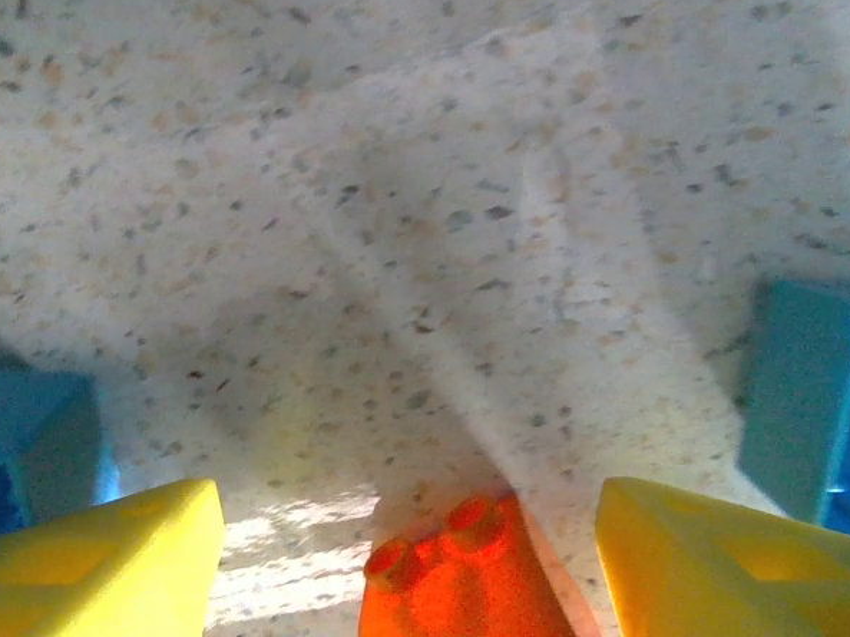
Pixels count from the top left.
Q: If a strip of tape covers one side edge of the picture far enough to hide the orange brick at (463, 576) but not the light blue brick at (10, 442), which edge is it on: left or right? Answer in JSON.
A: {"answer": "right"}
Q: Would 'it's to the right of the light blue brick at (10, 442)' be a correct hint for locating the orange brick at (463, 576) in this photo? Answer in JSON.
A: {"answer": "yes"}
